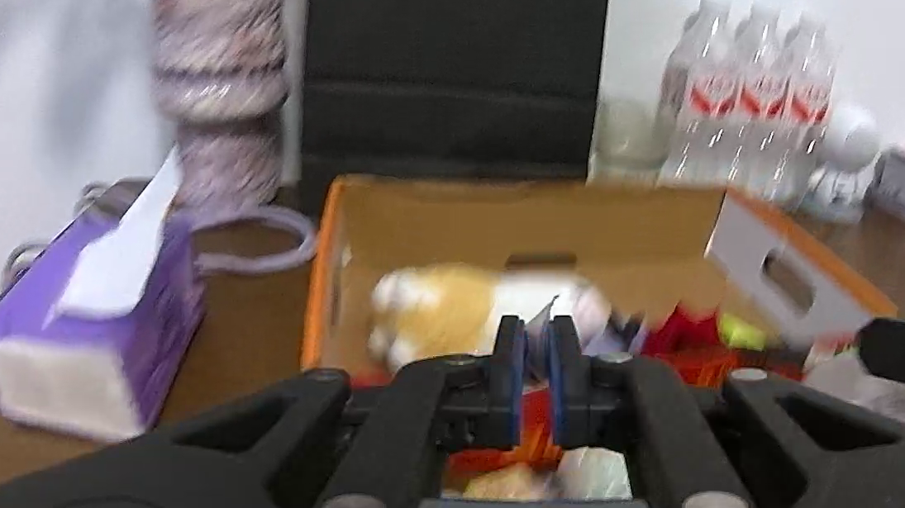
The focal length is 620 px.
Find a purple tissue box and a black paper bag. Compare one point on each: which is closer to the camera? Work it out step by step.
Purple tissue box: pixel (96, 326), depth ~ 23.2 cm
Black paper bag: pixel (459, 12), depth ~ 49.1 cm
Comparison: 23.2 < 49.1
Answer: purple tissue box
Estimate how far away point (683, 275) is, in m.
0.50
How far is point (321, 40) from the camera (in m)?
0.47
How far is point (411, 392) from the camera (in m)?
0.09
